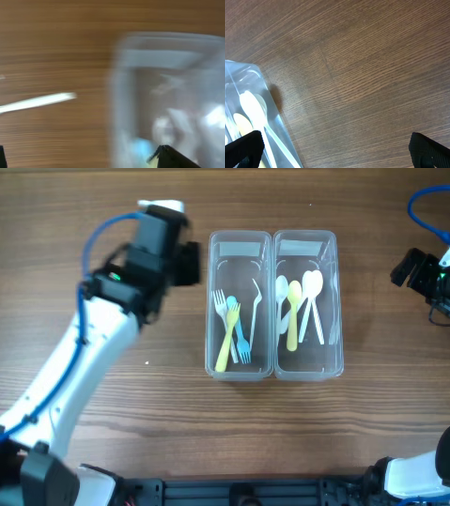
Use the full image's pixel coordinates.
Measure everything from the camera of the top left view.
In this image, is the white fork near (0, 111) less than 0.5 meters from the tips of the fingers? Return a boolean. true
